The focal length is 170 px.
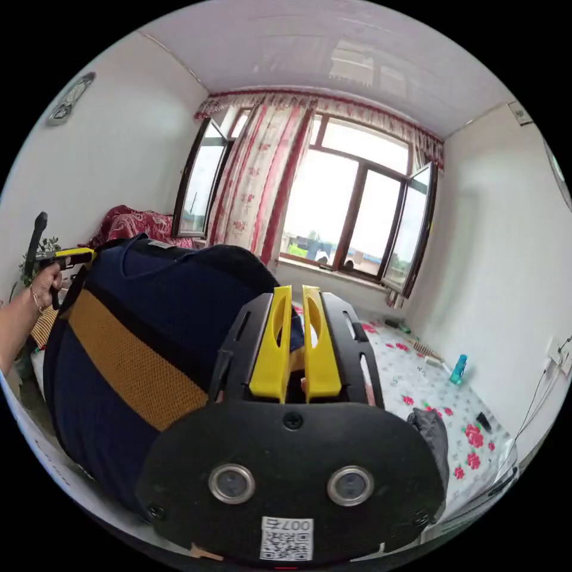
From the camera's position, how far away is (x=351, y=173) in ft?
5.738

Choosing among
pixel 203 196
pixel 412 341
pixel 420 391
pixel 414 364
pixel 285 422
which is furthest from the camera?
pixel 203 196

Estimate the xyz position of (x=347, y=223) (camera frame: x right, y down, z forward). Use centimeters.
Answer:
(75.0, -85.6, 191.9)

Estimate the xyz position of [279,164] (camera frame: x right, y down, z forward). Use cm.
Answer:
(-8.7, -149.3, 162.4)

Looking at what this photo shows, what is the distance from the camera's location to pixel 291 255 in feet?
6.686

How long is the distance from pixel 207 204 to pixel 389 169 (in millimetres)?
2510

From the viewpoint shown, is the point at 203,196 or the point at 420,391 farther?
the point at 203,196

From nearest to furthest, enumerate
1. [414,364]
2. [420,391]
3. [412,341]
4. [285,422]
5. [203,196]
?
[285,422] → [420,391] → [414,364] → [412,341] → [203,196]

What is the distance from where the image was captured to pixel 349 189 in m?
1.803

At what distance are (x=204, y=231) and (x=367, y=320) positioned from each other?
2.379 metres

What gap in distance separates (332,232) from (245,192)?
1160 mm

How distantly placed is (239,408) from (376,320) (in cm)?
214.2

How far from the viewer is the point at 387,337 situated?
1.446 metres

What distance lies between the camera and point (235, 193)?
1711mm

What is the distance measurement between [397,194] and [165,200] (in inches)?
117.89

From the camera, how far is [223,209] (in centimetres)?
168.9

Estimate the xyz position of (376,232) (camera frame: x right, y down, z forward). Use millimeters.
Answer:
(1160, -775, 1904)

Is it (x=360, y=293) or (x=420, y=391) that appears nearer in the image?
(x=420, y=391)

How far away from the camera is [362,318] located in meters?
1.831

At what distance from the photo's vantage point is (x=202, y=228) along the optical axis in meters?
2.017

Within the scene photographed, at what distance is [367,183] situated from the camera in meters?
1.759

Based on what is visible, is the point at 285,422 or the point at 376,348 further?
the point at 376,348

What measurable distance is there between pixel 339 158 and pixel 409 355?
2388 millimetres
